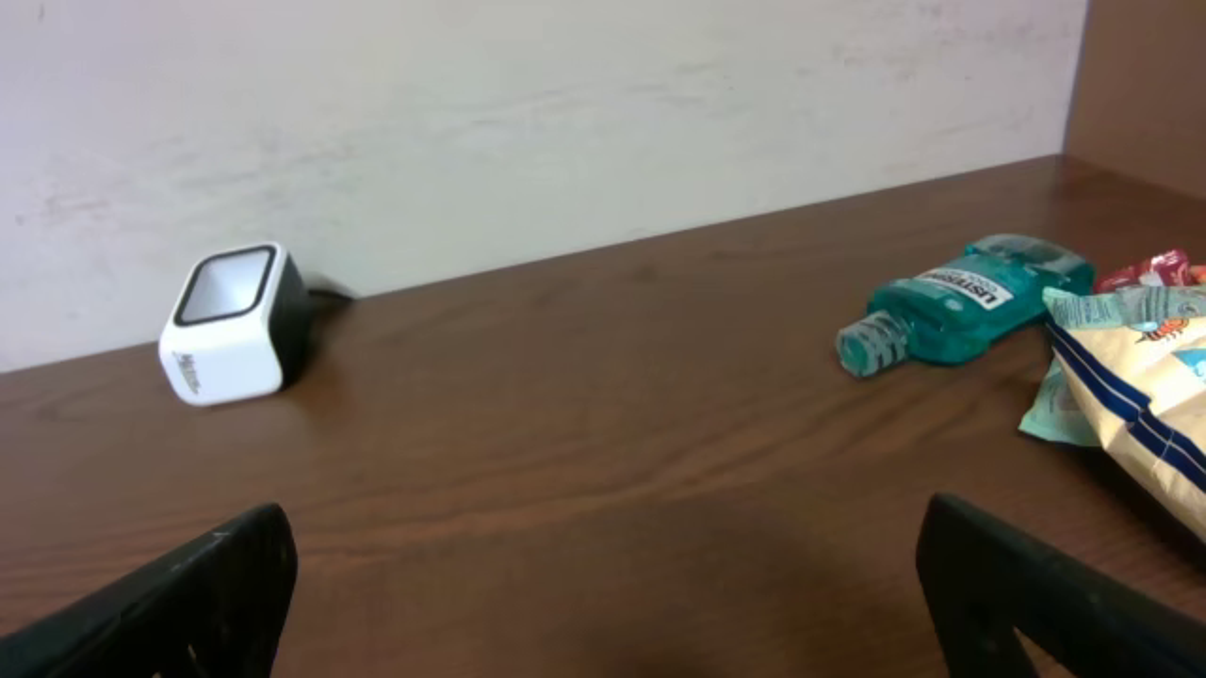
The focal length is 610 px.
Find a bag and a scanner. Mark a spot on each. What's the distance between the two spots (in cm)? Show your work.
Bag: at (1131, 385), depth ≈ 23.9 cm
Scanner: at (234, 324), depth ≈ 45.4 cm
Difference in the image plane ≈ 48.3 cm
Depth difference = 45.4 - 23.9 = 21.5 cm
Straight-line distance = √(difference in the image plane² + depth difference²) = √(48.3² + 21.5²) = 52.9 cm
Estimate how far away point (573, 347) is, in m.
0.457
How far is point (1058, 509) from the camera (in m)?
0.267
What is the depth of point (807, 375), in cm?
38.0
